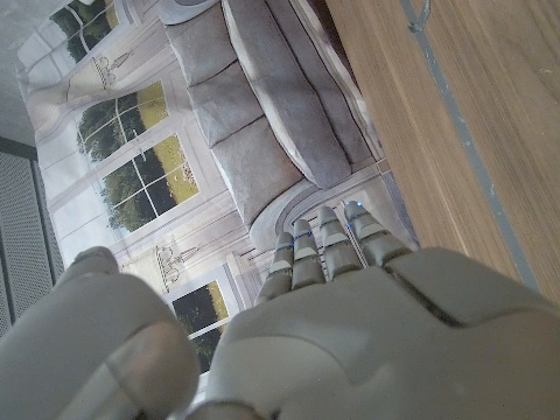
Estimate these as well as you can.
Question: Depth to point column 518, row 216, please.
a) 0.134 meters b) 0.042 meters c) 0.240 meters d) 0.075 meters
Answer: c) 0.240 meters

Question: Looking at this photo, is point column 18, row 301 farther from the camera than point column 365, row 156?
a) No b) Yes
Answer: b) Yes

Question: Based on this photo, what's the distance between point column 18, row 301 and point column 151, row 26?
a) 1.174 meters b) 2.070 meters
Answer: a) 1.174 meters

